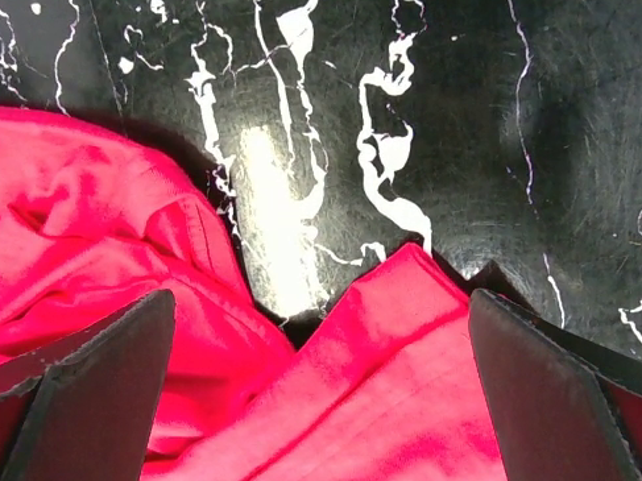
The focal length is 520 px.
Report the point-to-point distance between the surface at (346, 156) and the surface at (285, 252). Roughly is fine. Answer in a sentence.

Taking depth into account, the surface at (346, 156) and the surface at (285, 252) are 0.05 meters apart.

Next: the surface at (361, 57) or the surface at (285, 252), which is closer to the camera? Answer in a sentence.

Out of the surface at (361, 57) and the surface at (285, 252), closest to the camera is the surface at (361, 57).

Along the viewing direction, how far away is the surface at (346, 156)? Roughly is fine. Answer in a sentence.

Along the camera's viewing axis, the surface at (346, 156) is 0.22 meters out.

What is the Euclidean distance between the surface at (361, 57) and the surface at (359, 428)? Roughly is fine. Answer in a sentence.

The surface at (361, 57) and the surface at (359, 428) are 0.16 meters apart.

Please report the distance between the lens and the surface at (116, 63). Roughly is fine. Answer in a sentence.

The surface at (116, 63) has a depth from the camera of 0.23 meters.

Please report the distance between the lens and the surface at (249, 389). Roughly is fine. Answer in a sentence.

From the viewpoint of this photo, the surface at (249, 389) is 0.23 meters away.

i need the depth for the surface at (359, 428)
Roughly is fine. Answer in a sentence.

The camera is separated from the surface at (359, 428) by 0.23 meters.

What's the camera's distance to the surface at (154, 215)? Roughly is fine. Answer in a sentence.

The surface at (154, 215) lies at roughly 0.23 meters from the camera.

